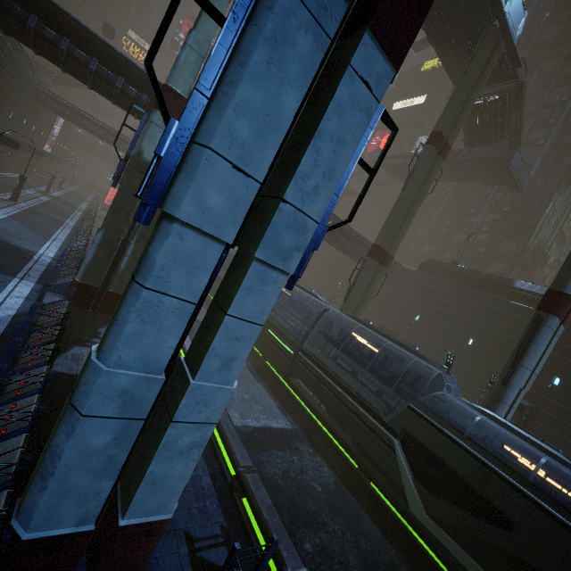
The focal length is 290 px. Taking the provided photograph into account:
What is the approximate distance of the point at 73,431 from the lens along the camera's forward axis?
11.6 feet

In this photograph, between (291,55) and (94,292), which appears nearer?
(291,55)

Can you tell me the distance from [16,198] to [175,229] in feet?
105

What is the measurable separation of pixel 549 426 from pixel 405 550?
18.2 metres

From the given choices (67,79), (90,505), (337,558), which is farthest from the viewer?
(67,79)

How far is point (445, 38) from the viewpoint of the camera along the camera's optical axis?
23.1 metres

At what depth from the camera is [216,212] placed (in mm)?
3580

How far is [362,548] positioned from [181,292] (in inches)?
416

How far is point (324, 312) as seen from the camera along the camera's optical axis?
16797 millimetres

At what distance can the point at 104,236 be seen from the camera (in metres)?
12.2

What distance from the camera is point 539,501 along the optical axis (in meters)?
7.63

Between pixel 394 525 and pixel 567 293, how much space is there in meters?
11.9

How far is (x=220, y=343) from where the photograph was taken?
4.26 meters

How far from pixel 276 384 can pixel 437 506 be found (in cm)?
1040

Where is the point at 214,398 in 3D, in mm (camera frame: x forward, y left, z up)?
(4453, 1106, -1760)

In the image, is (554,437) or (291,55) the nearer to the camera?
(291,55)

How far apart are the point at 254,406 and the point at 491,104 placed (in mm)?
33020

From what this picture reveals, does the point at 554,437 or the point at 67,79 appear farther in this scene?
the point at 67,79

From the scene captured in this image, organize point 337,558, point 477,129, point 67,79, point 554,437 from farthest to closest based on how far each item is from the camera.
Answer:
point 67,79, point 477,129, point 554,437, point 337,558

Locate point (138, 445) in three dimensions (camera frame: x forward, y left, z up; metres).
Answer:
(4.79, 2.46, -2.68)

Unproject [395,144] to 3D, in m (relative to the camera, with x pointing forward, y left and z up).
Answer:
(54.56, -21.06, 27.03)

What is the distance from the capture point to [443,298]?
2894cm

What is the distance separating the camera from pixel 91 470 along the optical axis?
3.80 m
